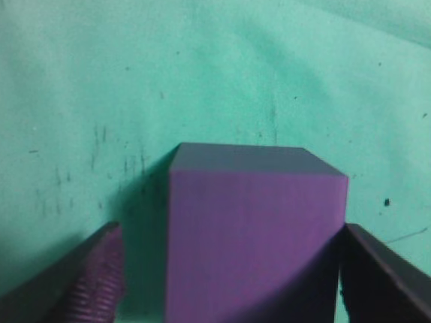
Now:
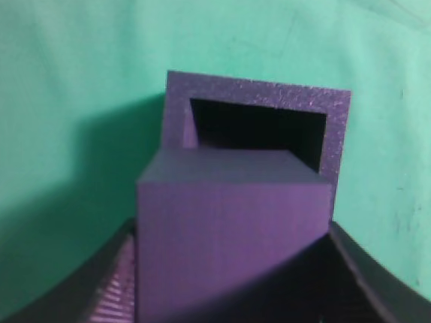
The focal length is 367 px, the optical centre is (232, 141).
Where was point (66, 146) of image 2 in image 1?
out of view
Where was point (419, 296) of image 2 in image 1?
on the gripper
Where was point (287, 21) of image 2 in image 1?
out of view
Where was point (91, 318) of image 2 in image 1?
on the gripper
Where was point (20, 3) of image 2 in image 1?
out of view
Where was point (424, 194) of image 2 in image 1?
[72, 155]
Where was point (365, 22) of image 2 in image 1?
out of view
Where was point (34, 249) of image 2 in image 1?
out of view
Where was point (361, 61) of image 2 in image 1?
out of view
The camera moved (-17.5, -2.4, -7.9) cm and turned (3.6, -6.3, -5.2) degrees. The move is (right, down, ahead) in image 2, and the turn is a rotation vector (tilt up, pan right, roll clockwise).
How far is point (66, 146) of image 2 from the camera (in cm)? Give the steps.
In image 1: out of view, so can't triangulate
Depth by eye ≈ 25.3 cm
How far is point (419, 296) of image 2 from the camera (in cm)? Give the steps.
In image 1: it moves with the camera, so can't triangulate
Depth by eye ≈ 7.7 cm
